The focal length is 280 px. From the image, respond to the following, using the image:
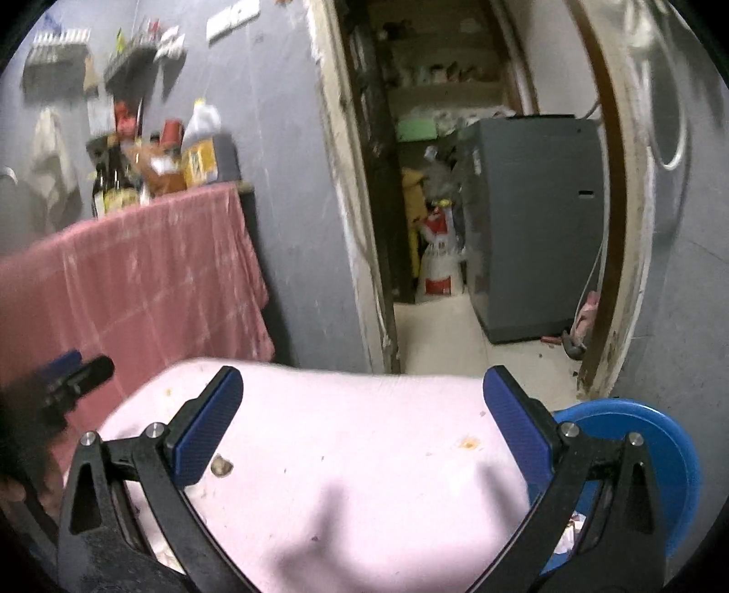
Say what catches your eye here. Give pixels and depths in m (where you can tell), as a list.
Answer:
- white sack (439, 260): 1.458 m
- pale pink cloth (364, 433): 0.213 m
- blue bin (656, 447)

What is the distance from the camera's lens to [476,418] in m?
0.197

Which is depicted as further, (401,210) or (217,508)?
(401,210)

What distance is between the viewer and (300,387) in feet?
0.939

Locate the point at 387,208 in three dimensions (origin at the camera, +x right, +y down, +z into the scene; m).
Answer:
(0.137, -0.400, 1.336)

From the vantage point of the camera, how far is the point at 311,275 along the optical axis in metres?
0.661

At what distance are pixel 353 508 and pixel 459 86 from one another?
6.466 ft

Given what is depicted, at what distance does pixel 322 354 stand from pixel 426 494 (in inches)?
24.71

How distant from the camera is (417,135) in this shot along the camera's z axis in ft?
4.622

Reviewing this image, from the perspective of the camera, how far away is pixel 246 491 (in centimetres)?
16.5

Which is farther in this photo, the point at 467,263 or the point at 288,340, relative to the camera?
the point at 467,263

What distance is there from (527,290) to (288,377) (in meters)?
0.915

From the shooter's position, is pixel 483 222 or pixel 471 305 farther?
pixel 471 305

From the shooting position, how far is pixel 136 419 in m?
0.229

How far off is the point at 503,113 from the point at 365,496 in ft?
6.261

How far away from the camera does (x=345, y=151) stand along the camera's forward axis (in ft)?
1.754

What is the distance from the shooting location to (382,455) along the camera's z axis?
187 mm

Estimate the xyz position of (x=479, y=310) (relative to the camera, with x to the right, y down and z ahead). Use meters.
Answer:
(0.535, 0.094, 1.165)
